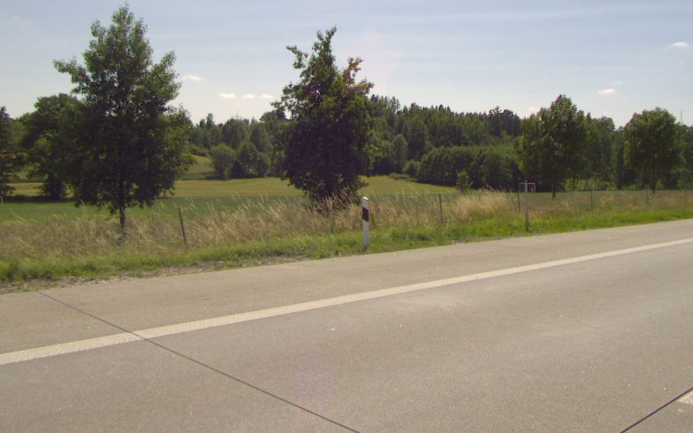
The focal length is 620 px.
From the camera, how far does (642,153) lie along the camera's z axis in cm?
5420

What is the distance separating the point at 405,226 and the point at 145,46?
1209 centimetres

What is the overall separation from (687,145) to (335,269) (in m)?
51.8

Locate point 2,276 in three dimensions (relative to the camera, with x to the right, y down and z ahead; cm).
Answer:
(-505, 86, 884)

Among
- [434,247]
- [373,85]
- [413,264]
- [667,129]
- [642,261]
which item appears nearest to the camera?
[413,264]

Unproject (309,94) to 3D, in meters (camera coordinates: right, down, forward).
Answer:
(-1.81, -5.62, 29.66)

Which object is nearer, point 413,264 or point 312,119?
point 413,264

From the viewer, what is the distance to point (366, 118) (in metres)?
27.8

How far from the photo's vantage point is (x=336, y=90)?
27.5 m

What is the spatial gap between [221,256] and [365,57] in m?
18.7

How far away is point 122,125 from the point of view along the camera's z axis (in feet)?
75.6

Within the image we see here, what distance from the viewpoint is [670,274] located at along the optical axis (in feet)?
33.5

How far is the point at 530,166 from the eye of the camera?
4459 cm

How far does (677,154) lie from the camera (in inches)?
2109

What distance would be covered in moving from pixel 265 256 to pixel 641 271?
658 cm

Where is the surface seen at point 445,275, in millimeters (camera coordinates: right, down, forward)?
(1461, 841, 9625)

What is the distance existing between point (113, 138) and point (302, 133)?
953 centimetres

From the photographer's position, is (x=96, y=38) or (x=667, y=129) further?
(x=667, y=129)

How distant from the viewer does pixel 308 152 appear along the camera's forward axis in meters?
29.4

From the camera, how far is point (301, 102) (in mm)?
30099

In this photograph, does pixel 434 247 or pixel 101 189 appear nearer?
pixel 434 247

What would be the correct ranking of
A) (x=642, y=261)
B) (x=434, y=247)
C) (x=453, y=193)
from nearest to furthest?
(x=642, y=261) < (x=434, y=247) < (x=453, y=193)

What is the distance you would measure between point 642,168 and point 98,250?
53.6 metres
